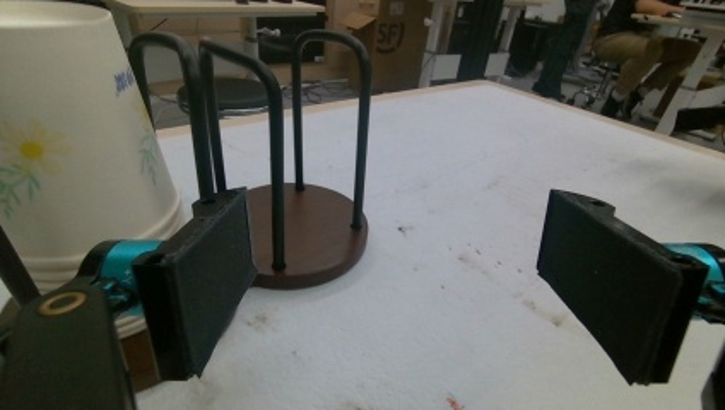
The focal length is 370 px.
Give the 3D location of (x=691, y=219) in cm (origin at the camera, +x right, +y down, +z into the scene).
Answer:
(31.0, 1.4, 34.6)

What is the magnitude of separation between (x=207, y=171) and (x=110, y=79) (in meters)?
0.047

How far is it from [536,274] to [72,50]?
27.0 centimetres

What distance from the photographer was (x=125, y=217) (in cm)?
14.6

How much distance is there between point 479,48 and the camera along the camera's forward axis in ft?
4.762

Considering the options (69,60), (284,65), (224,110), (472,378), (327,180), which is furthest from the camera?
(284,65)

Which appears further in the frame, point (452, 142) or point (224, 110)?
point (224, 110)

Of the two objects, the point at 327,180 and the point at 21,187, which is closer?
the point at 21,187

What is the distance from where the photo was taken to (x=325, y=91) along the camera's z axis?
2683 millimetres

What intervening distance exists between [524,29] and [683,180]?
3.755 m

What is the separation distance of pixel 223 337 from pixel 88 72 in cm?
13.0

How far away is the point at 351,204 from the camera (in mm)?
285

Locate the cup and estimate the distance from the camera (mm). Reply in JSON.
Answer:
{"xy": [74, 135], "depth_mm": 124}

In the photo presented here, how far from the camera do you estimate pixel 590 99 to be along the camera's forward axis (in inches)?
123.20

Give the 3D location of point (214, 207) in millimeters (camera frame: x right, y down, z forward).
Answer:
(-37, 1, 91)

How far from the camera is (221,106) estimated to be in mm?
1075

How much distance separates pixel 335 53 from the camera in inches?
111.55

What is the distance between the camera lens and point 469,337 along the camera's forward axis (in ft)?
0.666
